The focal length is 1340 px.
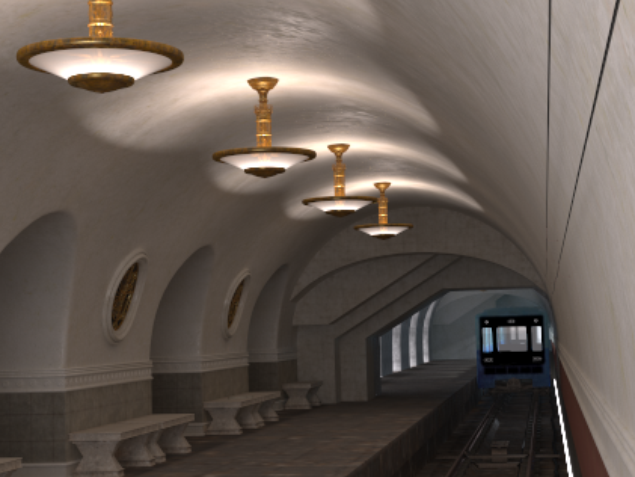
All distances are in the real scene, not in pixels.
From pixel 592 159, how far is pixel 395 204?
23.1 m

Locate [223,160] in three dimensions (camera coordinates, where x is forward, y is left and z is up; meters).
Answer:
(12.89, 0.90, 0.75)

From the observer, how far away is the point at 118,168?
14.1 metres

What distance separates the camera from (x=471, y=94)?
26.9 feet

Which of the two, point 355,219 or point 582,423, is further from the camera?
point 355,219

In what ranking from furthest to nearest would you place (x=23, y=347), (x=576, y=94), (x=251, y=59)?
(x=23, y=347)
(x=251, y=59)
(x=576, y=94)

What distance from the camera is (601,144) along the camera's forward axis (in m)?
2.90

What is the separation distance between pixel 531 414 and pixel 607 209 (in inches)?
1389

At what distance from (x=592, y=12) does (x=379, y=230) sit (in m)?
19.9

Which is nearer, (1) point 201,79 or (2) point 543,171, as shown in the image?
(2) point 543,171

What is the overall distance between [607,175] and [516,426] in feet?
110

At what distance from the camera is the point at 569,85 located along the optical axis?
322 centimetres

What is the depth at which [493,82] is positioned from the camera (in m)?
6.31

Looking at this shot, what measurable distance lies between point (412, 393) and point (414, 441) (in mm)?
10417

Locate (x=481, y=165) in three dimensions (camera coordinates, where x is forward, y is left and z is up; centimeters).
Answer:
(1349, -167, 74)

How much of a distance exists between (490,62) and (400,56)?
3.80 metres

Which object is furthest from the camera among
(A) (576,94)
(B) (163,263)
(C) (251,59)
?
(B) (163,263)

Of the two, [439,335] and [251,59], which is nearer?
[251,59]

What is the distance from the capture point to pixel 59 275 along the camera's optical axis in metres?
14.9

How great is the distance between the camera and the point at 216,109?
45.9 feet

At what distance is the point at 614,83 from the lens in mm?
2244

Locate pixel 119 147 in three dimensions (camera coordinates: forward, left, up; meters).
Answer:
(13.57, 2.00, 0.93)

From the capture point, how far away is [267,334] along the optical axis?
26897mm
